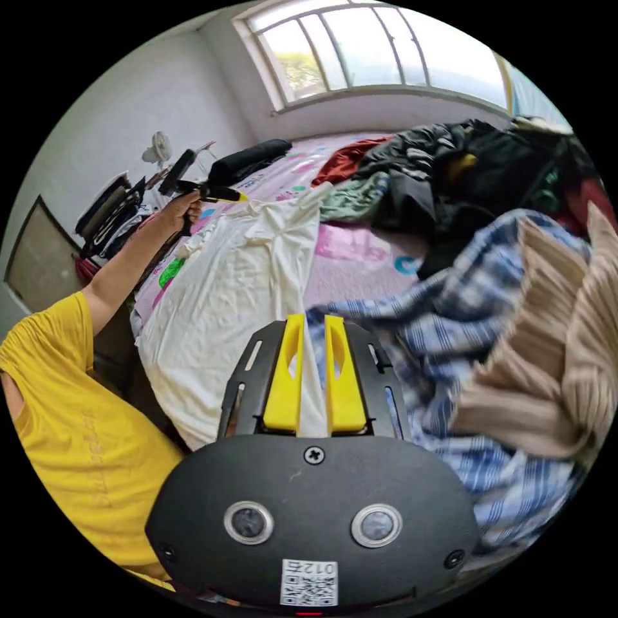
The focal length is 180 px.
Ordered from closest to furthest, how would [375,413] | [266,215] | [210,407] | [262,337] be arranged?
1. [375,413]
2. [262,337]
3. [210,407]
4. [266,215]

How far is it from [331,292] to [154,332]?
0.458m

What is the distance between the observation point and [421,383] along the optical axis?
0.615ft

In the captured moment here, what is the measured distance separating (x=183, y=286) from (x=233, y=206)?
454 mm

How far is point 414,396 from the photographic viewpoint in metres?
0.184

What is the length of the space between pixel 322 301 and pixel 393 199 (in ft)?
0.825

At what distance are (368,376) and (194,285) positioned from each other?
48.1cm

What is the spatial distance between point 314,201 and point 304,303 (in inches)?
11.50

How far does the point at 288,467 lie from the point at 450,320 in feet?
0.683

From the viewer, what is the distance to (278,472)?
0.127ft

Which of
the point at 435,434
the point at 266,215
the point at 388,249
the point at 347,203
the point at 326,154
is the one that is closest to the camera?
the point at 435,434

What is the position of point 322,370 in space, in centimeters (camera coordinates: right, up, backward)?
(1.5, -7.3, -23.1)

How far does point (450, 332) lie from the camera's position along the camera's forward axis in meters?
0.154

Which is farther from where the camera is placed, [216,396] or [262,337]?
[216,396]

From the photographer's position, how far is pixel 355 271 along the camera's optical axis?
0.998ft

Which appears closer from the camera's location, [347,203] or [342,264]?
[342,264]

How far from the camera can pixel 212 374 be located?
0.262 m

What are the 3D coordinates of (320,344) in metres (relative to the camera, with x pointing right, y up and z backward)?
(0.013, -0.040, -0.249)

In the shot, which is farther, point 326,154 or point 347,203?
point 326,154

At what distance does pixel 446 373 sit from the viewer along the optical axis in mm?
142

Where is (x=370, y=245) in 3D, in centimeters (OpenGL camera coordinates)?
(11.6, 13.6, -32.9)

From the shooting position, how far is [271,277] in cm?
34.6

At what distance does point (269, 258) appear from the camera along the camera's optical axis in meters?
0.379
